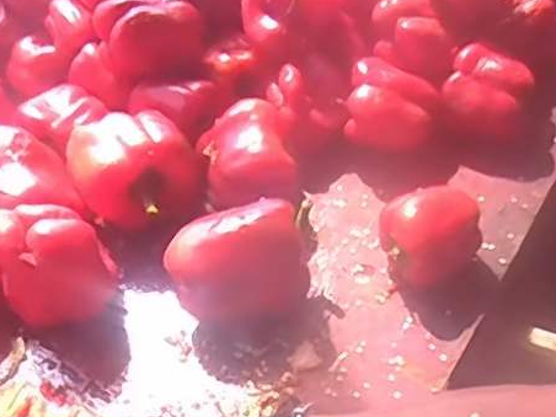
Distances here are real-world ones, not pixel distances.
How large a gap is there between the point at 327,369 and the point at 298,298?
0.188 ft

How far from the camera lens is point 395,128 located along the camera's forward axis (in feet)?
2.072

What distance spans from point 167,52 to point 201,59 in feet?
0.110

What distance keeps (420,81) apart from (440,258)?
0.652 ft

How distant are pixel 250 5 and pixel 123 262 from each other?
27.0 cm

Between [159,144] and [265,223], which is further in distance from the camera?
[159,144]

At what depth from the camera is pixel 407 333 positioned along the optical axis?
20.72 inches

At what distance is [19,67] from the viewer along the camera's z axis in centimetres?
75.0

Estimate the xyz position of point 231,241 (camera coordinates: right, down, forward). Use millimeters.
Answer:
(-33, 24, 506)

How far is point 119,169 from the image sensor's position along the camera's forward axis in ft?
1.876

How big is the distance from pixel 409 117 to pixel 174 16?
0.237m

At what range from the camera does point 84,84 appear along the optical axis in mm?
697

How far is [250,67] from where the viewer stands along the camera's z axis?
678mm

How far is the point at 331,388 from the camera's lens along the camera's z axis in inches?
19.68

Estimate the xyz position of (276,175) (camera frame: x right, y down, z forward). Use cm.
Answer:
(-0.1, -2.8, 57.9)

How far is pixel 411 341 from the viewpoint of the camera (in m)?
0.521

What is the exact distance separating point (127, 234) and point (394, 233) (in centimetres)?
22.8

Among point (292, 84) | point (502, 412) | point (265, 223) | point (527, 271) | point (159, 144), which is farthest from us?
point (527, 271)

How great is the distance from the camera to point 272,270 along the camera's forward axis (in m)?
0.516

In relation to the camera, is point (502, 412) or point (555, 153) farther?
point (555, 153)

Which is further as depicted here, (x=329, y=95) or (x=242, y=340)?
(x=329, y=95)

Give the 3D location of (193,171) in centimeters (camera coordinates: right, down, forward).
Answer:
(-7.2, -3.2, 60.1)

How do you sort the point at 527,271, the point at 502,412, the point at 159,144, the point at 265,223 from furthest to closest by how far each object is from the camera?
the point at 527,271 > the point at 159,144 > the point at 265,223 > the point at 502,412
